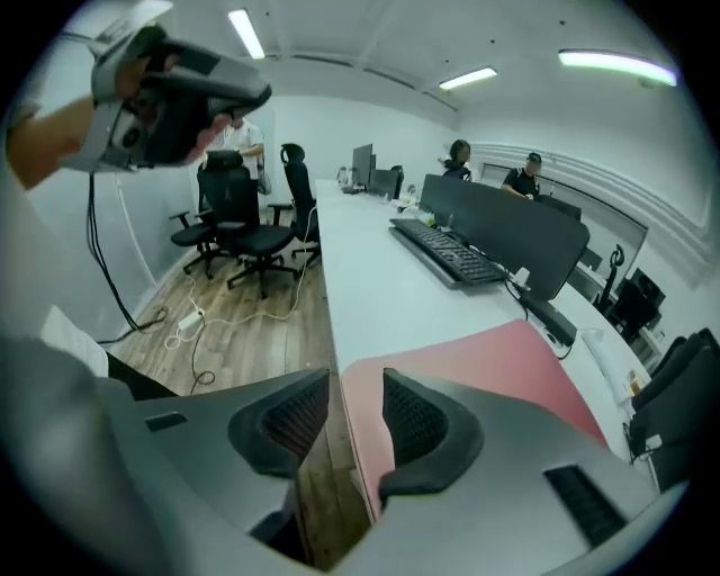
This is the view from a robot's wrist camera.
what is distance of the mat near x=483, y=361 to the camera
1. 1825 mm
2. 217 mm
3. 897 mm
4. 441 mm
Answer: 2. 217 mm
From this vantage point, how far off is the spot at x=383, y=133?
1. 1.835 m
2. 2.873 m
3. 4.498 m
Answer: 2. 2.873 m
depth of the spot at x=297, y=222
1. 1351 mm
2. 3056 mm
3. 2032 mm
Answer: 1. 1351 mm
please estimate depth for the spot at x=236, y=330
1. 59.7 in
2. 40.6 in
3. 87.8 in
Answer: 2. 40.6 in
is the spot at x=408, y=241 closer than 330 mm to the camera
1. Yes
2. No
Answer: 2. No
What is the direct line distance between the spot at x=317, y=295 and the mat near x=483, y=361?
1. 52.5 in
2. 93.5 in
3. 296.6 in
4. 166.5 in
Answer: 1. 52.5 in
